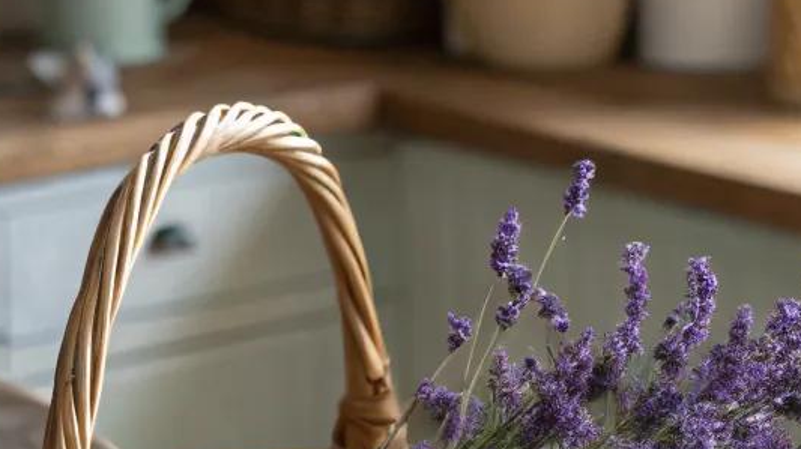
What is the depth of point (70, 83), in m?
2.869
